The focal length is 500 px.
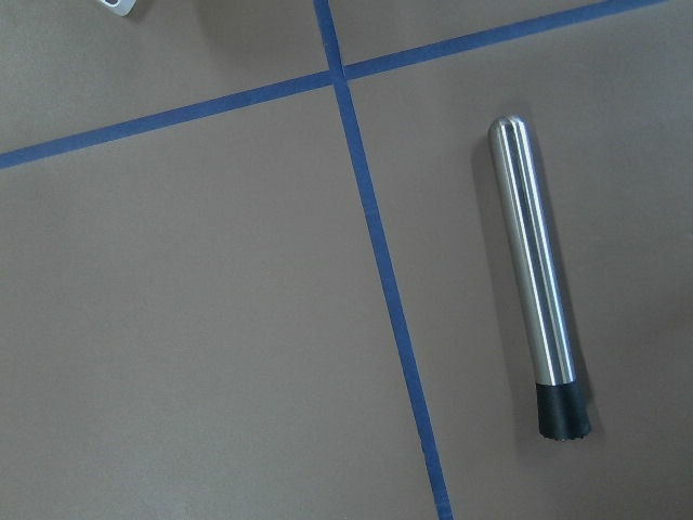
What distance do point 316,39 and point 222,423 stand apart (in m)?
0.267

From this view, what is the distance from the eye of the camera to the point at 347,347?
0.344 meters

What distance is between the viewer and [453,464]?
34.7 centimetres

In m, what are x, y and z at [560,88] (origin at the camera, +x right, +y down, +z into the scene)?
(0.141, -0.116, 0.334)

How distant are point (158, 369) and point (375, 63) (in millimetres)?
254

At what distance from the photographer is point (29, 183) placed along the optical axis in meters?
0.340

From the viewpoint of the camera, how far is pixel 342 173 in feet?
1.109

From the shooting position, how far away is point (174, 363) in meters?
0.346

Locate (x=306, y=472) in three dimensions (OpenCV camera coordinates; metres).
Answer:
(-0.028, 0.145, 0.348)

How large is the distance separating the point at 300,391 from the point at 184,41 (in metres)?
0.248

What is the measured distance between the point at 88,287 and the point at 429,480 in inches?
10.59

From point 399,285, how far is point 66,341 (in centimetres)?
23.1

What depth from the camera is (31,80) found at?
13.26 inches

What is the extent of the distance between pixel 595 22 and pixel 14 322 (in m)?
0.441

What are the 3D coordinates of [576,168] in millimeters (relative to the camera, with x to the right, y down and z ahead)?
(153, -63, 336)

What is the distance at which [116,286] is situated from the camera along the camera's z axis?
0.343 metres

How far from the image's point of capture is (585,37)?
33.2cm

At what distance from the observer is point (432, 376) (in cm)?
34.4
